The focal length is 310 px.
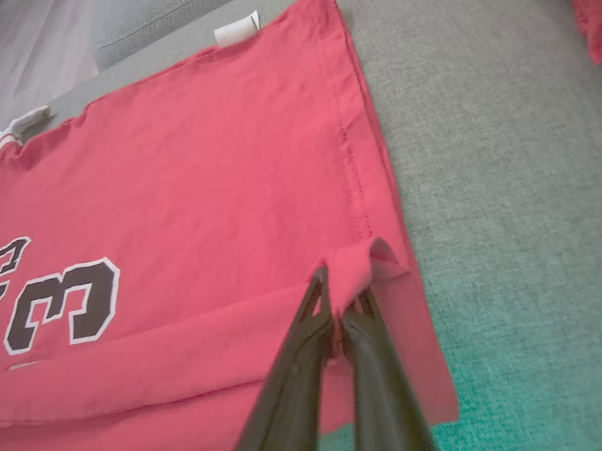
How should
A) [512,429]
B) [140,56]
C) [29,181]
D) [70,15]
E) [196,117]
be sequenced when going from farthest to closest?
[70,15]
[140,56]
[29,181]
[196,117]
[512,429]

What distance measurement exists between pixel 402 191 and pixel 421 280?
0.130ft

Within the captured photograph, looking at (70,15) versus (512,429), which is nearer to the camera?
(512,429)

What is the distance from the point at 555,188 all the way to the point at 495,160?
0.082ft

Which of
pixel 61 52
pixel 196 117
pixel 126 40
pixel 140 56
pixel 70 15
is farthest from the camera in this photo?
pixel 70 15

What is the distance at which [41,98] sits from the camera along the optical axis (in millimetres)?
1307

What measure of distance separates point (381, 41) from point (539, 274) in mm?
145

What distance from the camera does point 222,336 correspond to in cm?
12.2

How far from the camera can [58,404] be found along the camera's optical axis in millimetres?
135

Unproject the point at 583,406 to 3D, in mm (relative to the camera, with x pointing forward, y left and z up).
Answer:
(82, -89, -57)

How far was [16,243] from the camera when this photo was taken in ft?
0.689

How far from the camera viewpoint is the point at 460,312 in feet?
0.341

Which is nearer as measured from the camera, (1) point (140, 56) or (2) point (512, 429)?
(2) point (512, 429)

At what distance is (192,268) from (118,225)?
0.060 m

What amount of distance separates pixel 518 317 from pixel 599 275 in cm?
3.2

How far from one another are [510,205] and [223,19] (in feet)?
0.837

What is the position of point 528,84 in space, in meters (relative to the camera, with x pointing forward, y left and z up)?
(0.130, -0.102, 0.064)

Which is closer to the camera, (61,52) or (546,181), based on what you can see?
(546,181)

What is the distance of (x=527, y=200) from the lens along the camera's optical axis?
111 millimetres

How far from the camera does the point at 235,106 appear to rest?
18.8 cm

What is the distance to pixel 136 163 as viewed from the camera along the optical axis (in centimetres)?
19.7

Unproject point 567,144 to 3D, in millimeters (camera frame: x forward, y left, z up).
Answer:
(114, -107, 33)

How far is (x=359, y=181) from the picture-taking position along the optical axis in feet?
0.440
